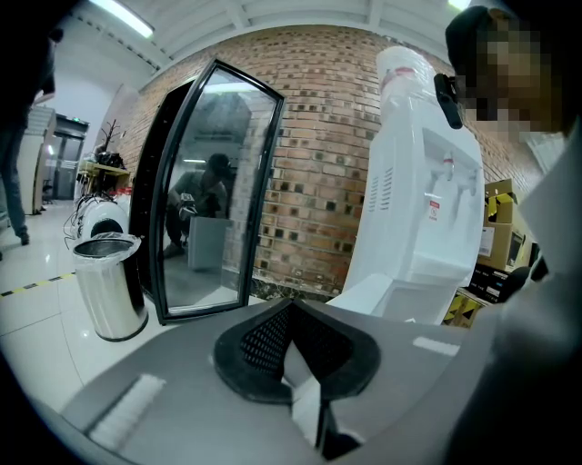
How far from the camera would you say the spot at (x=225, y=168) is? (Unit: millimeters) It's 441mm away.
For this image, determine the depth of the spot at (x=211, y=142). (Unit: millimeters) It's about 382mm away.
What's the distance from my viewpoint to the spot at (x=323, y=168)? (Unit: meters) Approximately 0.628m.
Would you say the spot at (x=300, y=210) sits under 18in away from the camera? no
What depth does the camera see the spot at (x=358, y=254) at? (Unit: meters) 0.440m or so.
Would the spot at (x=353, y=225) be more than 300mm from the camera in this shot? yes
